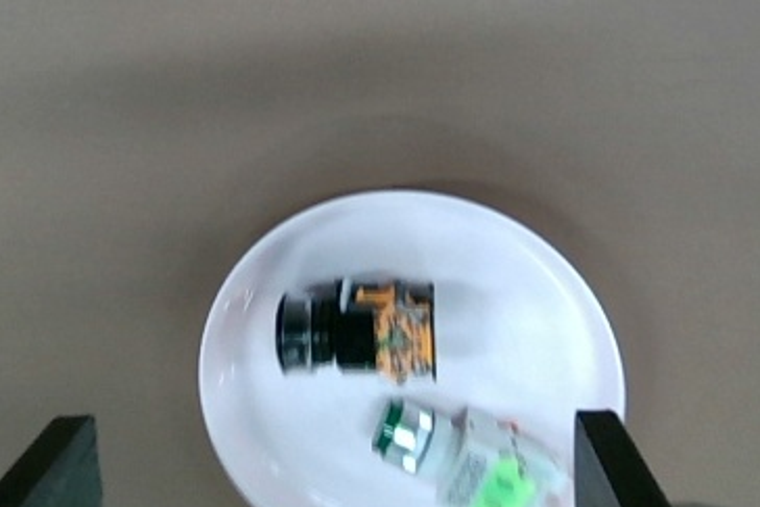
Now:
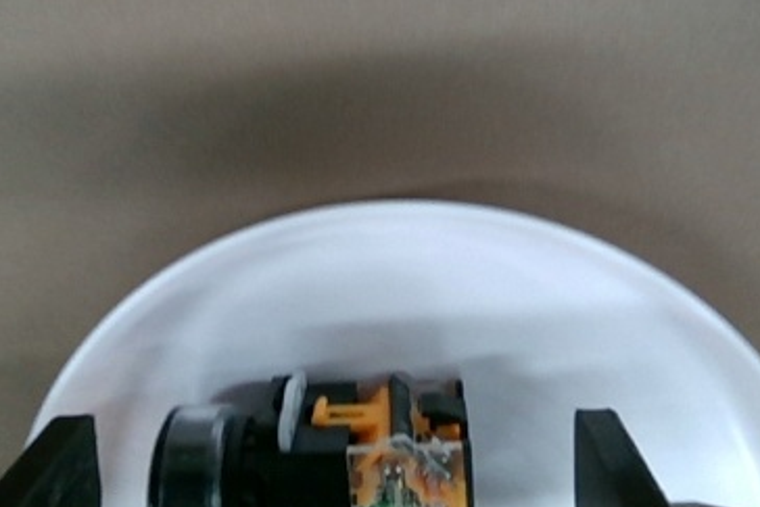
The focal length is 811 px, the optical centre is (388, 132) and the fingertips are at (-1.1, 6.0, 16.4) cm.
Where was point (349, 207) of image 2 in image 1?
[375, 193]
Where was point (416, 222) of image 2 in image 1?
[412, 201]
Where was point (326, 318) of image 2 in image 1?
[363, 248]
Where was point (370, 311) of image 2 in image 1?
[385, 246]
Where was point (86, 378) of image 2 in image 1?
[237, 281]
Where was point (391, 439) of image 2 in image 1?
[394, 306]
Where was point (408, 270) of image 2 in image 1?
[405, 225]
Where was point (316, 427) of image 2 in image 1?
[358, 302]
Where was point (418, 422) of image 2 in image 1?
[408, 300]
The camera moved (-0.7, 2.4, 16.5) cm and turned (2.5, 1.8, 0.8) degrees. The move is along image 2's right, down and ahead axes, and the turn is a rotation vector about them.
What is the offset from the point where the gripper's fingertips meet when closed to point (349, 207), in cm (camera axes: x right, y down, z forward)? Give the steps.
Match in image 1: (375, 193)
Lens distortion: small
With the camera's turn undone = (375, 193) rotated by (-2.5, -1.8, -0.8) degrees = (350, 229)
Disparity in y = 229 - 207 = 22 px
Pixels from centre = 229 - 132 = 97 px
Depth = (focal length * move down - pixels from centre * move ahead) / disparity = (811 * 2.4 - 97 * 16.5) / 22 = (1946.4 - 1600.5) / 22 = 345.9 / 22 = 15.7 cm
Right of the camera = (x - centre x) * depth / focal length = (349 - 388) * 15.7 / 811 = -0.8 cm
Down from the camera = (y - centre y) * depth / focal length = (207 - 132) * 15.7 / 811 = 1.5 cm
Offset = (right, down, depth) - fingertips = (-0.8, 1.5, 15.7) - (-1.1, 6.0, 16.4) = (0.3, -4.5, -0.7) cm
Between the fingers? no
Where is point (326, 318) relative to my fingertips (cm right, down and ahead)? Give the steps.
Match in image 1: (363, 248)
Lens distortion: small
With the camera's turn undone = (363, 248) rotated by (-2.5, -1.8, -0.8) degrees = (339, 285)
Disparity in y = 285 - 318 = -33 px
Pixels from centre = 285 - 132 = 153 px
Depth = (focal length * move down - pixels from centre * move ahead) / disparity = (811 * 2.4 - 153 * 16.5) / (-33) = (1946.4 - 2524.5) / (-33) = -578.1 / (-33) = 17.5 cm
Right of the camera = (x - centre x) * depth / focal length = (326 - 388) * 17.5 / 811 = -1.3 cm
Down from the camera = (y - centre y) * depth / focal length = (318 - 132) * 17.5 / 811 = 4.0 cm
Offset = (right, down, depth) - fingertips = (-1.3, 4.0, 17.5) - (-1.1, 6.0, 16.4) = (-0.2, -2.0, 1.1) cm
Between the fingers? no
